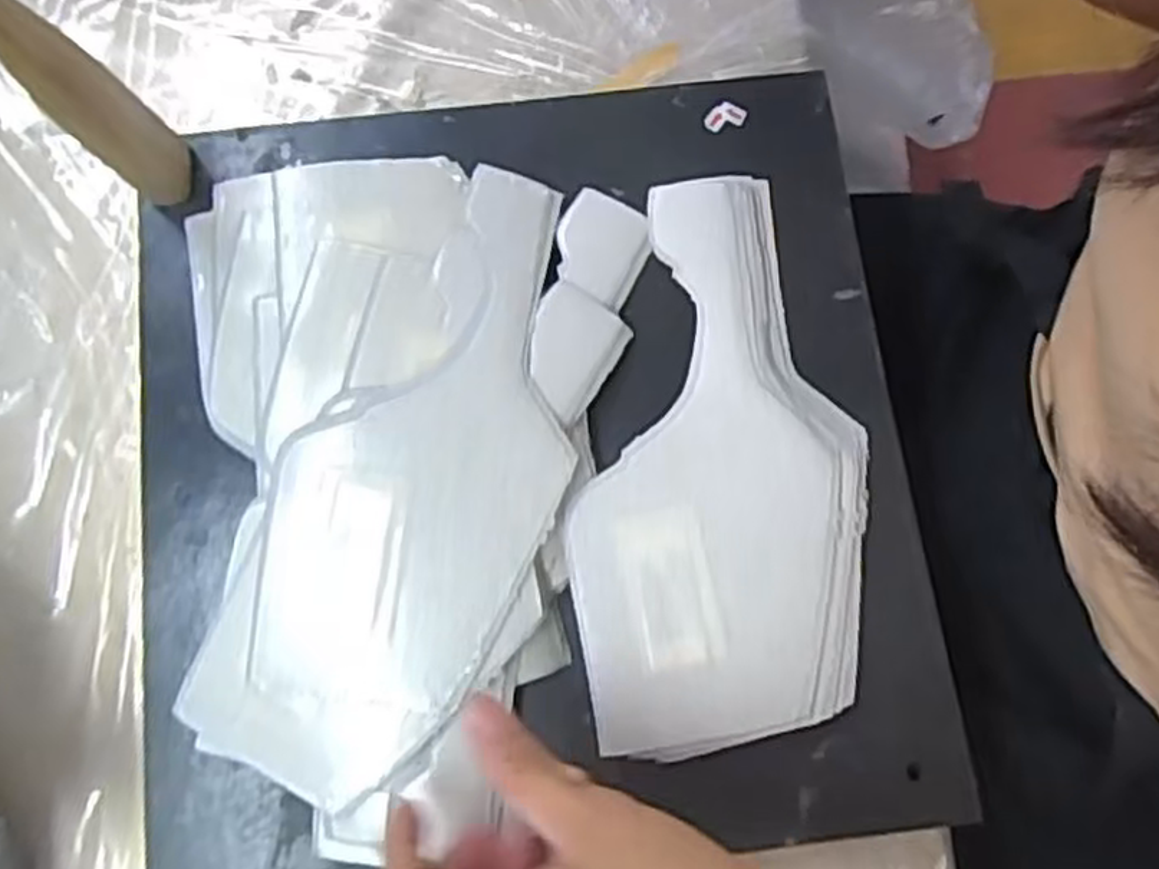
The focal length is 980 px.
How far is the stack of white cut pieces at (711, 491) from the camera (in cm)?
38.0
